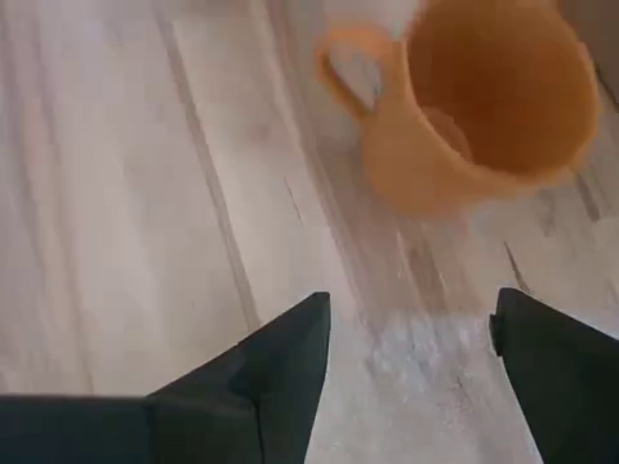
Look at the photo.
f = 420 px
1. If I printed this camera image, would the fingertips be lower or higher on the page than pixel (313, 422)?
Higher
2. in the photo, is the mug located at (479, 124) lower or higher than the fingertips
Higher
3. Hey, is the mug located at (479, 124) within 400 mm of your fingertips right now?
Yes
